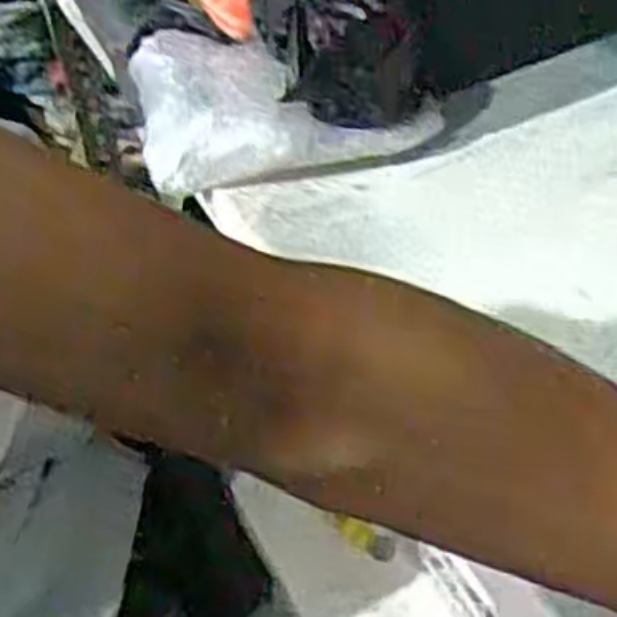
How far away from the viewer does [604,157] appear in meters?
0.751

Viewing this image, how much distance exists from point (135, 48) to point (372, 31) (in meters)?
0.240

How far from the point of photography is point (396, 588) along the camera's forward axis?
1062mm

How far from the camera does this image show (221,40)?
2.767ft

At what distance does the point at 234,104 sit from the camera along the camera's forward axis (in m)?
0.787

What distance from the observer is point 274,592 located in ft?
3.651

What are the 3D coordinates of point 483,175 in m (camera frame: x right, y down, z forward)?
(0.122, -0.093, 0.761)

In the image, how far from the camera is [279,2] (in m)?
0.776

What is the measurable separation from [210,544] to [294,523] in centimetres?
9.4

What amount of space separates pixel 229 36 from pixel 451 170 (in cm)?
20.6

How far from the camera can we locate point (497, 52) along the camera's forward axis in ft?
3.060

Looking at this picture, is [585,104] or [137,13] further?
[137,13]

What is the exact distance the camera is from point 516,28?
0.915 metres

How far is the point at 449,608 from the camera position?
999 millimetres

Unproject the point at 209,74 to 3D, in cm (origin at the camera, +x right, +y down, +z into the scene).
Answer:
(-7.2, -17.1, 80.8)

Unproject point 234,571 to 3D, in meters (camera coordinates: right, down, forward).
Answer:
(-0.073, 0.263, 1.130)

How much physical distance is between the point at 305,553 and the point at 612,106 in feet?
1.812

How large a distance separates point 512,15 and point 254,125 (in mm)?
268

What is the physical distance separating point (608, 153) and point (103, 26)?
435 mm
